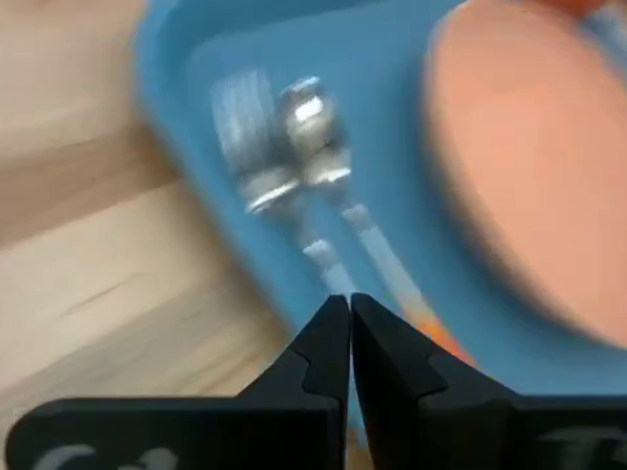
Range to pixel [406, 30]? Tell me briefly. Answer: It's roughly 30.7 centimeters from the lens.
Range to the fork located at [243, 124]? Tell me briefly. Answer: It's roughly 20.5 centimeters from the lens.
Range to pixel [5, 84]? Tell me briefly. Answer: It's roughly 16.3 centimeters from the lens.
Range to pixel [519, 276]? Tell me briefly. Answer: It's roughly 23.9 centimeters from the lens.
